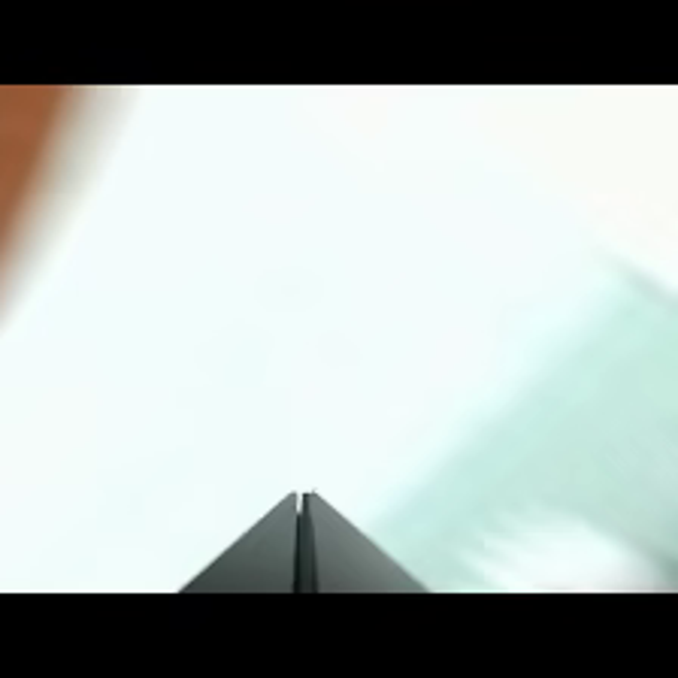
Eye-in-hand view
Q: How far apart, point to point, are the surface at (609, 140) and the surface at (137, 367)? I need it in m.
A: I'd say 0.401 m.
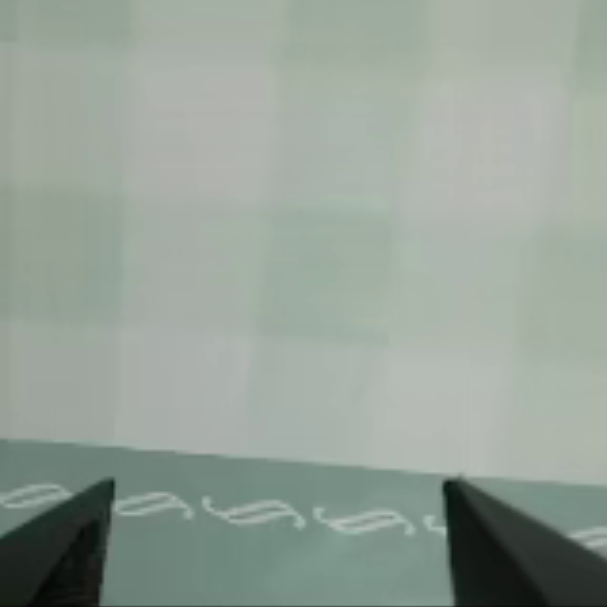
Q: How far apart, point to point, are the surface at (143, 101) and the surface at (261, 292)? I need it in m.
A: I'd say 0.068 m.
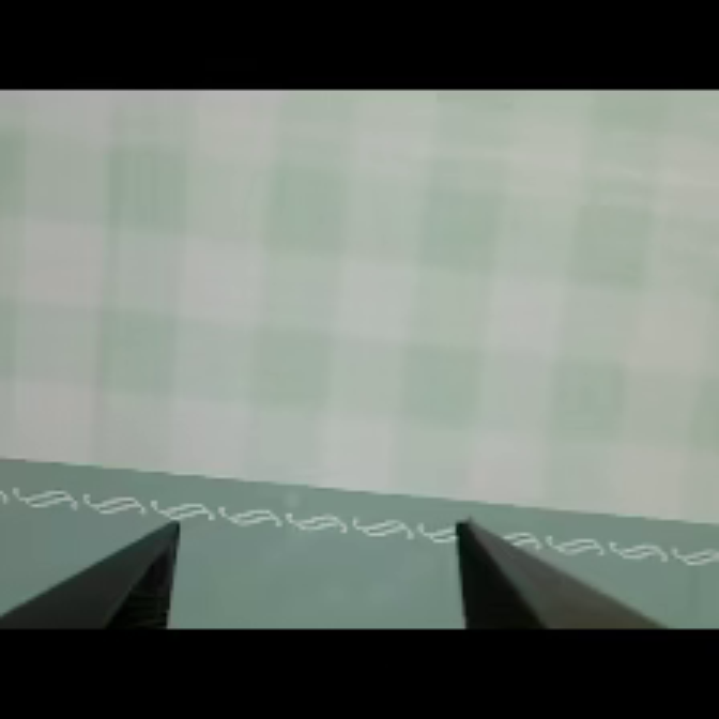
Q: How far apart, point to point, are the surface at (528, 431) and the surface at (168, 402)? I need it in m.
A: I'd say 0.200 m.
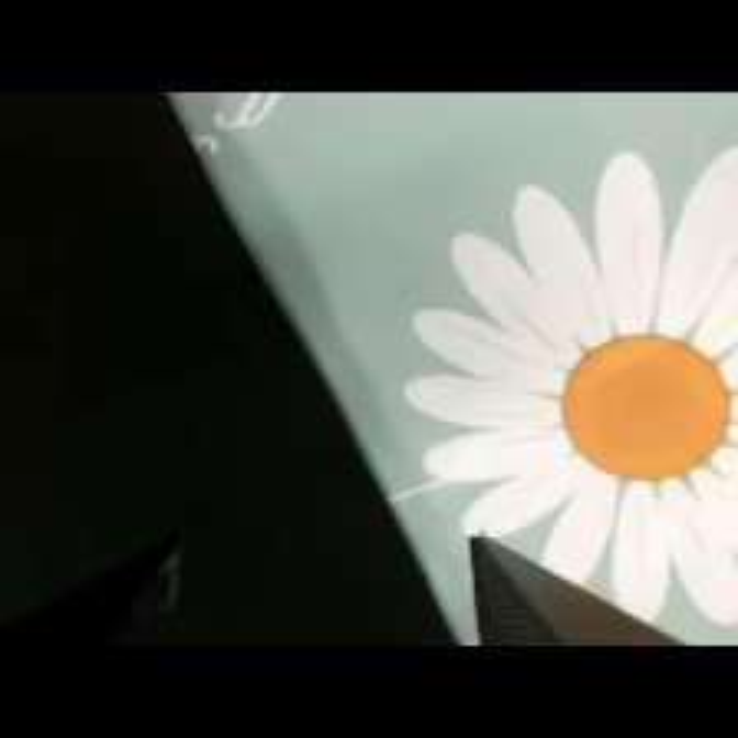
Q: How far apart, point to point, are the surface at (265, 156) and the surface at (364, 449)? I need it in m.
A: I'd say 0.092 m.
